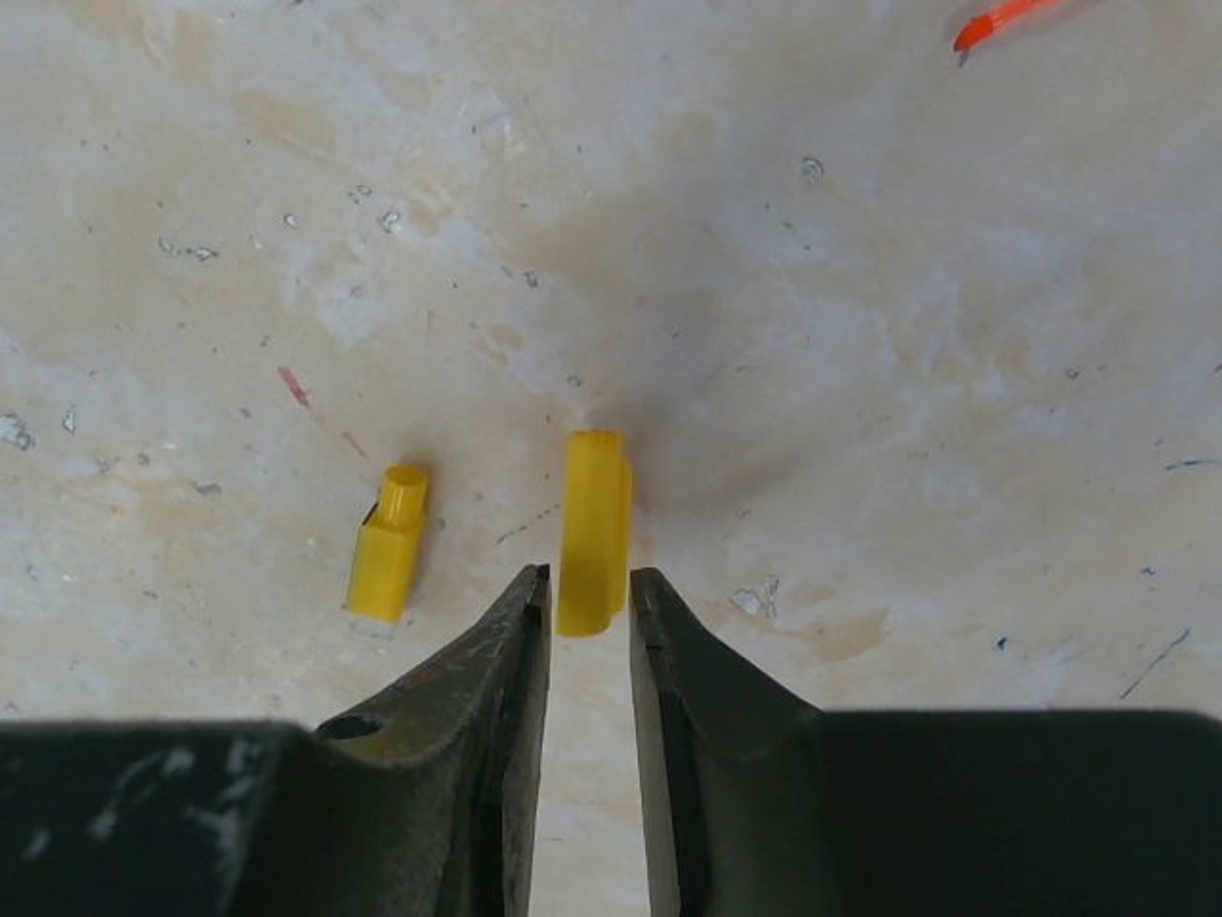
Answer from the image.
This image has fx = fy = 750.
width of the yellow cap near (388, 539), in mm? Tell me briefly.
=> 12 millimeters, roughly.
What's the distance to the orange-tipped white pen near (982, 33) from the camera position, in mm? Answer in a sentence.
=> I'd estimate 117 millimeters.
